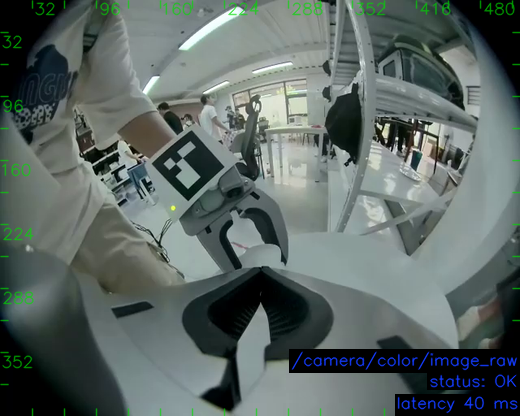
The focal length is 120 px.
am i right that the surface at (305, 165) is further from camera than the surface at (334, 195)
yes

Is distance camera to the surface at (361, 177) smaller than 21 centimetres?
no

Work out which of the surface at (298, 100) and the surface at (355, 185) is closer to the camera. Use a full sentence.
Between the surface at (298, 100) and the surface at (355, 185), the one that comes first in depth is the surface at (355, 185).

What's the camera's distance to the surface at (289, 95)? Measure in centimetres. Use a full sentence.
In this image, the depth of the surface at (289, 95) is roughly 339 centimetres.

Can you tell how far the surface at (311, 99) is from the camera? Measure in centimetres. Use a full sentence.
Relative to the camera, the surface at (311, 99) sits at a depth of 315 centimetres.

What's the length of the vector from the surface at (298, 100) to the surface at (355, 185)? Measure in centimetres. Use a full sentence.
The distance separating the surface at (298, 100) and the surface at (355, 185) is roughly 482 centimetres.

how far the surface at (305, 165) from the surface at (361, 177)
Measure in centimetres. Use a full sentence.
The surface at (305, 165) and the surface at (361, 177) are 211 centimetres apart.

